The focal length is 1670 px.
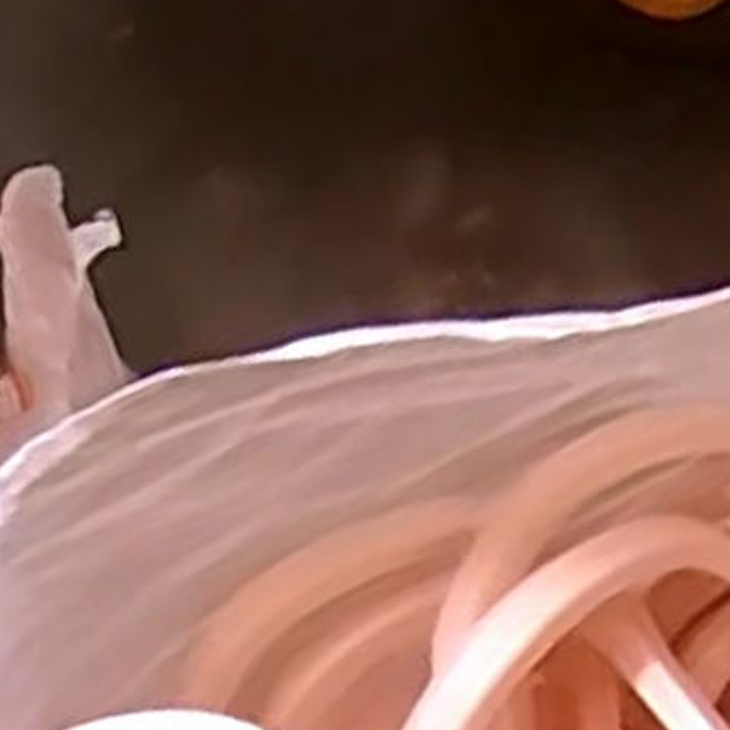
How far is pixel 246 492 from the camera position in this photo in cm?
51.2

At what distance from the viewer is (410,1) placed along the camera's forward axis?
1.431m

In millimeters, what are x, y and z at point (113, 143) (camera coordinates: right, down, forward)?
(-216, -190, 1421)

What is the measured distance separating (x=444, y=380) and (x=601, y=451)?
0.213 feet

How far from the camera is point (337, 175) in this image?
55.91 inches

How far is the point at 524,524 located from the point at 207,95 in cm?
96.4

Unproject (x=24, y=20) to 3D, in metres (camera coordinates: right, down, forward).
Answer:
(-0.296, -0.299, 1.432)

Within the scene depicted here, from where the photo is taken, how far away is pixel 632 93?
1.410 meters

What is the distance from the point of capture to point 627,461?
0.529 meters

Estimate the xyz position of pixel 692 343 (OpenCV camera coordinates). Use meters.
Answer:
(0.091, -0.006, 0.466)

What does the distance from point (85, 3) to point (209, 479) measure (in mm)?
1016

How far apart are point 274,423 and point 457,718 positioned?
10.3cm

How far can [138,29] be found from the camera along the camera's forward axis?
56.49 inches

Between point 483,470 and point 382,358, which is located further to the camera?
point 483,470

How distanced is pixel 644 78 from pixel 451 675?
3.249 ft

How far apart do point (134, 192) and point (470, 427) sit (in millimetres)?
939

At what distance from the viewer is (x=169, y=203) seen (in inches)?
55.63

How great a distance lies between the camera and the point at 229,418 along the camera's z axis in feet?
1.590

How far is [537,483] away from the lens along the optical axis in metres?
0.523
